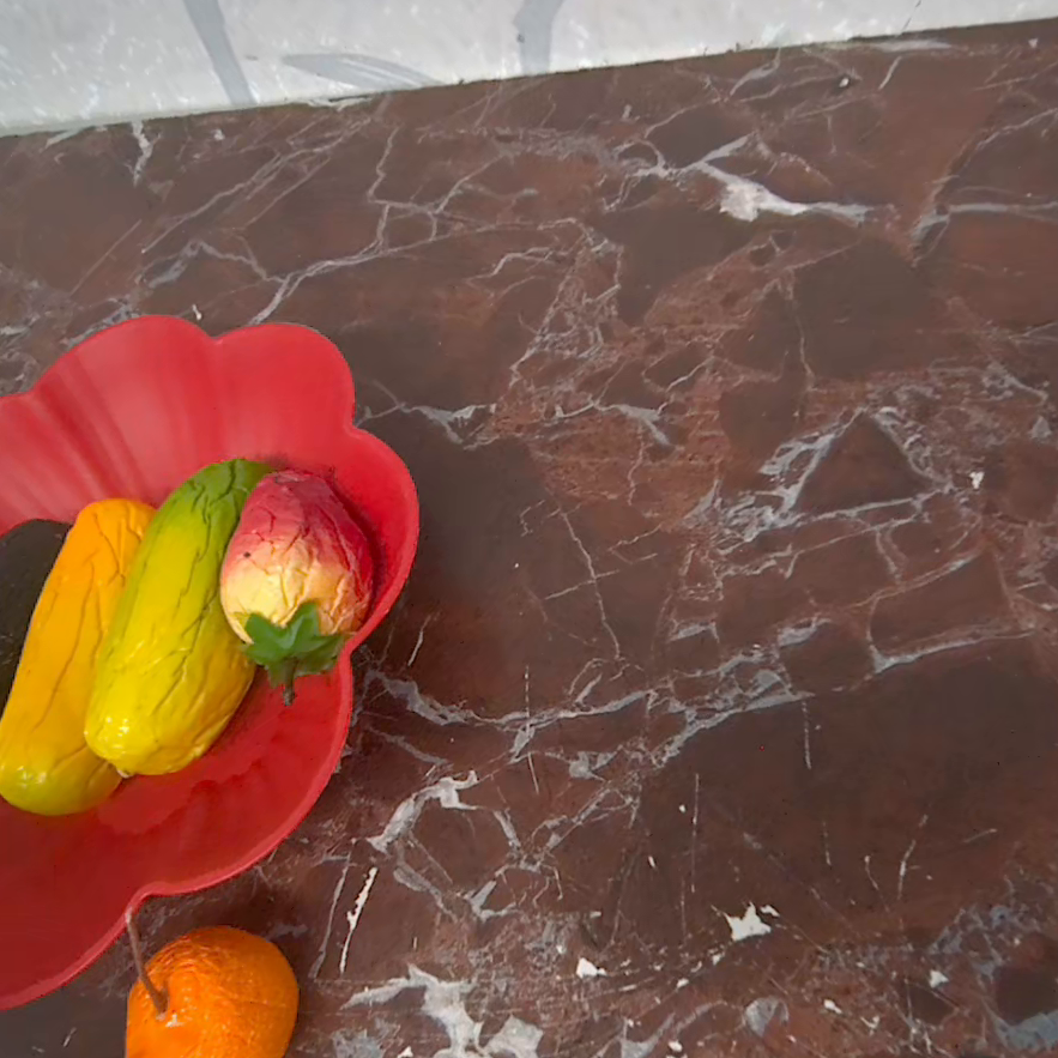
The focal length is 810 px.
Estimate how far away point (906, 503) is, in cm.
28.8
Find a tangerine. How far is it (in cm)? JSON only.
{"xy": [210, 1020], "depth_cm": 23.2}
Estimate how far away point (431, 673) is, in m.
0.30
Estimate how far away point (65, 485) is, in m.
0.36
